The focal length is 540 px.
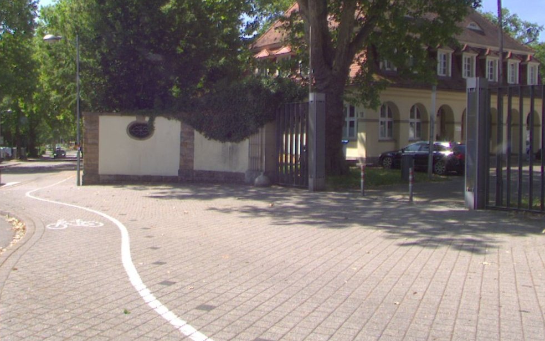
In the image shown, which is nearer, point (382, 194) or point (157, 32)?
point (382, 194)

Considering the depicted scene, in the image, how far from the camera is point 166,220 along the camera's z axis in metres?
10.9

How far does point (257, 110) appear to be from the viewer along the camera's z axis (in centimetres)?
1889

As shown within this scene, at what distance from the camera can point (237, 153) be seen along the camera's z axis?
20.1 m

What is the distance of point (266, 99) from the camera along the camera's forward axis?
18.6 metres

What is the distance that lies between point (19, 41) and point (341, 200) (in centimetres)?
3577

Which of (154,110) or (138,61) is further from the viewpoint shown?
(138,61)

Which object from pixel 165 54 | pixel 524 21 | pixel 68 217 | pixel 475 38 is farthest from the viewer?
pixel 524 21

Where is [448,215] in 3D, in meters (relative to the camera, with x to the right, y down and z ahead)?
(3.79, 0.93, 12.52)

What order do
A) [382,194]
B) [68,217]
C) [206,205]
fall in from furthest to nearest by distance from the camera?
[382,194] > [206,205] > [68,217]

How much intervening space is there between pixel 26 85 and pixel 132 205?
3326 cm

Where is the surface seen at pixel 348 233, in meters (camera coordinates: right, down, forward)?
(1.28, 1.03, 9.72)

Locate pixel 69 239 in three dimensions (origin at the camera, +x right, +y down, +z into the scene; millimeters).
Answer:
(-3198, 1052, 8302)

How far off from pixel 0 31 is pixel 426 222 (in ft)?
128

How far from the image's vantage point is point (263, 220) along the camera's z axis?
1093 cm

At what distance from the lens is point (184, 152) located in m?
21.1

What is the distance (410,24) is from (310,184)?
7.19m

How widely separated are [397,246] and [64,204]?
8.85m

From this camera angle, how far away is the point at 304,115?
19706 millimetres

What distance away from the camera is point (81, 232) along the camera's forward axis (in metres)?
9.13

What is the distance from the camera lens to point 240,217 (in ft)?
37.6

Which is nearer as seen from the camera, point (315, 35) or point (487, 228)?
point (487, 228)

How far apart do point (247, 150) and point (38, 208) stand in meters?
8.74
